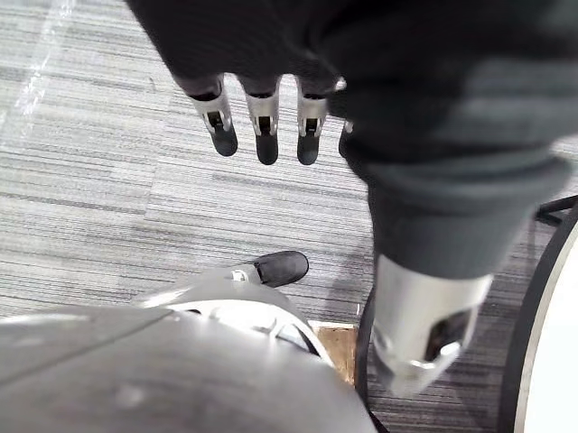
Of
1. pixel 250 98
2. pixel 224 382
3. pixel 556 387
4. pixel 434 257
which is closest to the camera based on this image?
pixel 434 257

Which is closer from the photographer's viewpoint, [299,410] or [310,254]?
[299,410]

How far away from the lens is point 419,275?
0.069 m

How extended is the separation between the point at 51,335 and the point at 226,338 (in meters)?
0.077

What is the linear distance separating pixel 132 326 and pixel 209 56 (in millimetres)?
132

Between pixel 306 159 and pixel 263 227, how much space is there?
0.407 meters

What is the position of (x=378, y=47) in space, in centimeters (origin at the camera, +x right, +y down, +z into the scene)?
(1.5, -3.2, 4.9)

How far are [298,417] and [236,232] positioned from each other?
1.593ft

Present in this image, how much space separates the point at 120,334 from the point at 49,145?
665 millimetres

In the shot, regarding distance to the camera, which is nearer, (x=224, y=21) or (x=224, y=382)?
(x=224, y=21)

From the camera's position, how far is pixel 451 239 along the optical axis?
0.061 meters

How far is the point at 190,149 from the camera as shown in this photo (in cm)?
60.1

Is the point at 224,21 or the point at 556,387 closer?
the point at 224,21

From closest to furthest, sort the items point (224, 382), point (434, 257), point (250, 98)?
point (434, 257) → point (224, 382) → point (250, 98)

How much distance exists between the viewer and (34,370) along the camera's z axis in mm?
98

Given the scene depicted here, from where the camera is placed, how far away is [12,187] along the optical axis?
558 mm

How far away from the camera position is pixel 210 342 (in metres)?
0.139

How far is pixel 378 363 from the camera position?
0.095m

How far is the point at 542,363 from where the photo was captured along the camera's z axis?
0.269m

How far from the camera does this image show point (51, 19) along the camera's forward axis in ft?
2.063

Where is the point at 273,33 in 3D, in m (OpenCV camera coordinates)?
(-0.006, -0.048, 0.069)

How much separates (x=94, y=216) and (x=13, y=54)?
439mm

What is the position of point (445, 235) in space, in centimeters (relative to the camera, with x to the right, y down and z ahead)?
(3.3, 0.2, 6.1)
